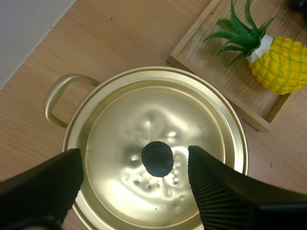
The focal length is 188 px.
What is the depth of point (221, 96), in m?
0.179
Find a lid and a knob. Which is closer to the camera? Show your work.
Lid: pixel (119, 129), depth ≈ 17.2 cm
Knob: pixel (157, 159), depth ≈ 14.3 cm
Comparison: 14.3 < 17.2
Answer: knob
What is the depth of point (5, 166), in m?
0.229
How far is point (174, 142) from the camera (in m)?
0.171
